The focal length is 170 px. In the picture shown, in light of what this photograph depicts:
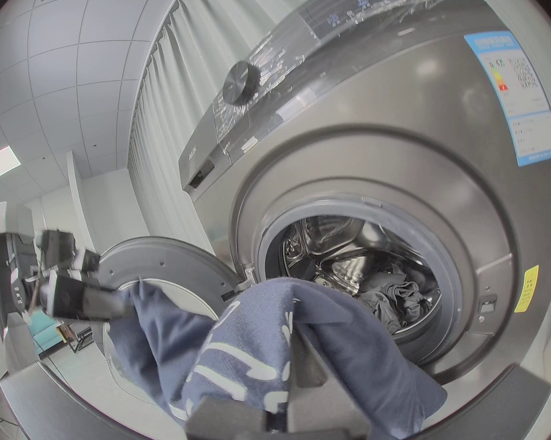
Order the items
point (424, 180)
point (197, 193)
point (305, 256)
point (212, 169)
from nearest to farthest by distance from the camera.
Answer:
point (424, 180) < point (212, 169) < point (197, 193) < point (305, 256)

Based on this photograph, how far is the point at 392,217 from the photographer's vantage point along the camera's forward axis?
0.482 feet

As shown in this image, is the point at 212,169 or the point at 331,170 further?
the point at 212,169

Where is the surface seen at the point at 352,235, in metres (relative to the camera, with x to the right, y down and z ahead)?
(0.223, 0.044, 0.476)

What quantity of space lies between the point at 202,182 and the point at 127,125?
10.740 ft

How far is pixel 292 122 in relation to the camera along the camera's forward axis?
17.4cm

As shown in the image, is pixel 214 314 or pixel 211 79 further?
pixel 211 79

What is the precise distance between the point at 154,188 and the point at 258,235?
2.448 meters

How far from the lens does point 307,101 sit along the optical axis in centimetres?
15.5

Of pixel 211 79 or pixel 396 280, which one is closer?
pixel 396 280

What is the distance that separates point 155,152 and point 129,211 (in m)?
1.829

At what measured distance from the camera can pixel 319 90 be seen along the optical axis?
0.143 m

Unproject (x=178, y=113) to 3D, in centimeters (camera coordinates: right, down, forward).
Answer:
(-80.7, -91.6, 121.0)

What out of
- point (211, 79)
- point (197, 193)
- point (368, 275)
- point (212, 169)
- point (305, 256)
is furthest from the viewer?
point (211, 79)

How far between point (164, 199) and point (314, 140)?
2251 millimetres

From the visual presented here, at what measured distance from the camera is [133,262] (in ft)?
0.907

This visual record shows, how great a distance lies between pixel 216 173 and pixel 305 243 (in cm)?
41.1

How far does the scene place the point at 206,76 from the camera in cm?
90.5

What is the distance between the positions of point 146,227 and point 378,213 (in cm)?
374.6

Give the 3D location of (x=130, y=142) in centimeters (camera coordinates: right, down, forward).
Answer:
(-271.0, -150.5, 249.9)

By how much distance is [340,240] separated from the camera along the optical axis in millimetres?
509

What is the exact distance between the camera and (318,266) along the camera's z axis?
0.595 meters

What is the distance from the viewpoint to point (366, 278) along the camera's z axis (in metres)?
0.457
